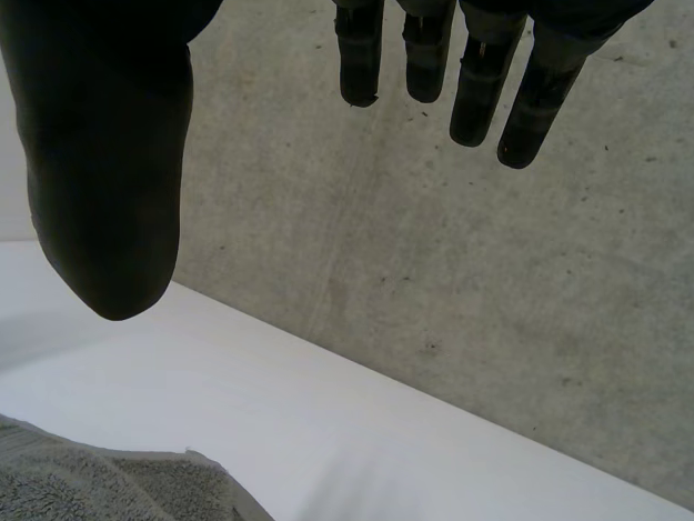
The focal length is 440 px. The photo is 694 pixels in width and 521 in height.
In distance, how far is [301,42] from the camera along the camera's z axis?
2.437ft

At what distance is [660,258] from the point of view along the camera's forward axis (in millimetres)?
611

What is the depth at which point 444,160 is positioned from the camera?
0.69 m

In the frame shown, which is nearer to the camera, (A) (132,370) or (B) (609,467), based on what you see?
(A) (132,370)

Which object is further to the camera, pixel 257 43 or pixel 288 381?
pixel 257 43

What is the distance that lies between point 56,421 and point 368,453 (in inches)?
12.67

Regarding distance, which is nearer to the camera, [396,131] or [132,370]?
[132,370]

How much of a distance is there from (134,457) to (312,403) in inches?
10.81

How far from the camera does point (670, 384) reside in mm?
621

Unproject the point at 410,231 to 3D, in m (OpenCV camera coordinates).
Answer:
(0.103, -0.047, 0.714)

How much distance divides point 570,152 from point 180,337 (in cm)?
63.1

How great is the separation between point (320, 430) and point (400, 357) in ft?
0.82

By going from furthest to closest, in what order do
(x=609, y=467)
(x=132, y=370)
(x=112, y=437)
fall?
(x=609, y=467) → (x=132, y=370) → (x=112, y=437)

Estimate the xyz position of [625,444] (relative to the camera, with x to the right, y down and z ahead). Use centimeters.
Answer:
(40.9, 27.1, 64.5)

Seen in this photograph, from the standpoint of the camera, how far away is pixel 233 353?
0.64m

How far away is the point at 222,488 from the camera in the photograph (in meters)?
0.32

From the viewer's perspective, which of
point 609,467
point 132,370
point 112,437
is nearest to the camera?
point 112,437

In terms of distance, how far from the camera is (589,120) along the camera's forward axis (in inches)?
24.54

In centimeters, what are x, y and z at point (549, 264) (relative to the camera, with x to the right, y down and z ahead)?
(30.2, 0.7, 65.6)

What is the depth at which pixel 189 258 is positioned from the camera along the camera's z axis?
84.6 centimetres

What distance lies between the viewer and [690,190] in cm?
59.4

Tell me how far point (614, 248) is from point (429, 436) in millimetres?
374

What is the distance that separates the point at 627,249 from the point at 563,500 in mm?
348
